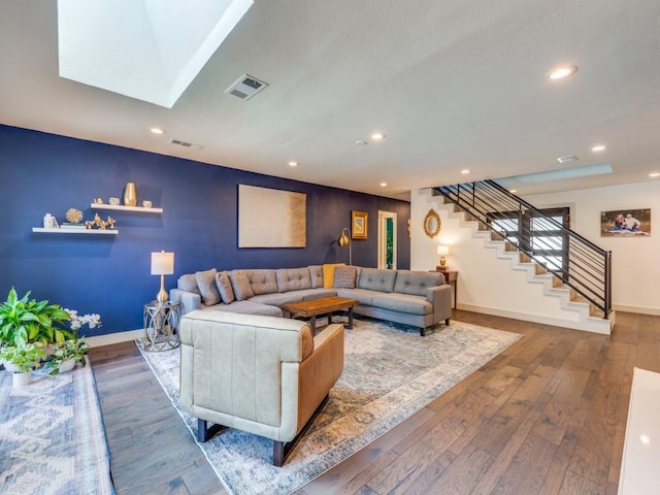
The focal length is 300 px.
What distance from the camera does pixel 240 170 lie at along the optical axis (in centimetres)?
521

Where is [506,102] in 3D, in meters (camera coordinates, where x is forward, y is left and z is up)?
(2.60, -1.51, 1.24)

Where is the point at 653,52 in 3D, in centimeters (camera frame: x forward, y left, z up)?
(190, -201, 122)

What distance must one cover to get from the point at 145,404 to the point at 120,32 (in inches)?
119

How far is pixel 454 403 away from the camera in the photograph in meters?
2.48

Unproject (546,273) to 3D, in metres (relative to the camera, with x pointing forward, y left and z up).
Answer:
(5.31, -3.76, -0.46)

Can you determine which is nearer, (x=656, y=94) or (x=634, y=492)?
(x=634, y=492)

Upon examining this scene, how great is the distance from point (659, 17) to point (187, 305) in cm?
459

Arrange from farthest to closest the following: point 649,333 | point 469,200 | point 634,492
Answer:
point 469,200, point 649,333, point 634,492

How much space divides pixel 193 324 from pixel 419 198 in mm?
6067

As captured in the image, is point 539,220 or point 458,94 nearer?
point 458,94

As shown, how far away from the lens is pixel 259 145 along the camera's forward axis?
3855 mm

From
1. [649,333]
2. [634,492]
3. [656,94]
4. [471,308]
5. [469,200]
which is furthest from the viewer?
[469,200]

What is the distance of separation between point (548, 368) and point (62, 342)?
4.97 m

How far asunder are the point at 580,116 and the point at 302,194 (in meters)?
4.36

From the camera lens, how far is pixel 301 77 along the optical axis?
2.22 meters

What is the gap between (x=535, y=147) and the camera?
12.4ft

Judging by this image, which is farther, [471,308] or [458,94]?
[471,308]

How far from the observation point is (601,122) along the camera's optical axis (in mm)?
2965

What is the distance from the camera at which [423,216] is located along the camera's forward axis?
6.88m

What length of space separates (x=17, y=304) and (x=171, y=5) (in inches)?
116

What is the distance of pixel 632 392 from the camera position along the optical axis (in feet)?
8.71

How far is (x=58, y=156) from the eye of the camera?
359cm
